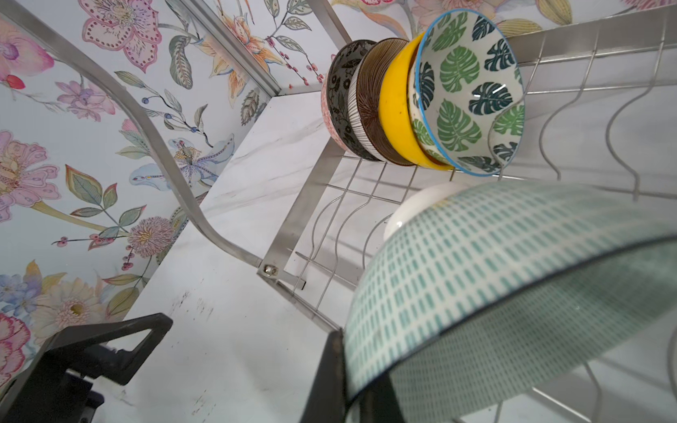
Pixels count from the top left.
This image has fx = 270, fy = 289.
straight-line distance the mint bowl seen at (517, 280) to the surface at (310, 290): 297 mm
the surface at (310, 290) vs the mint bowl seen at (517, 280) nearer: the mint bowl seen at (517, 280)
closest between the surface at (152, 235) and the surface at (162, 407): the surface at (162, 407)
